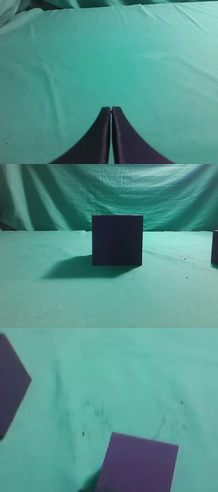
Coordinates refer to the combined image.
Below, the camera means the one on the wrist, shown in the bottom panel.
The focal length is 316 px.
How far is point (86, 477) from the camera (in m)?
0.302
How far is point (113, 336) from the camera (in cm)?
38.0
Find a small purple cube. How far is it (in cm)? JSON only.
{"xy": [138, 470], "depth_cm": 24.3}
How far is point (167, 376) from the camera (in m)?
0.343
